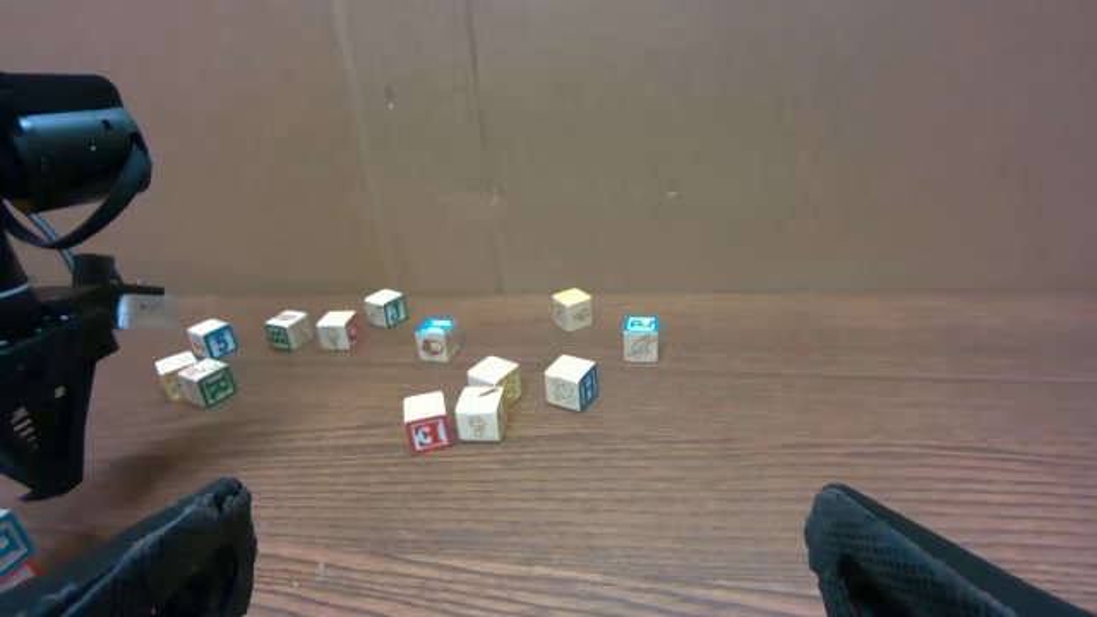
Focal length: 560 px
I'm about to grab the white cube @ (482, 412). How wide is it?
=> 3.7 centimeters
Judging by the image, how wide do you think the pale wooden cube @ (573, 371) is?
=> 4.1 centimeters
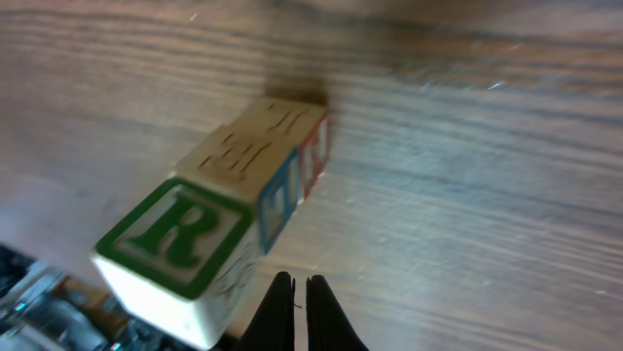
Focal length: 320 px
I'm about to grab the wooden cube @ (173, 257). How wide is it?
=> 3.8 centimeters
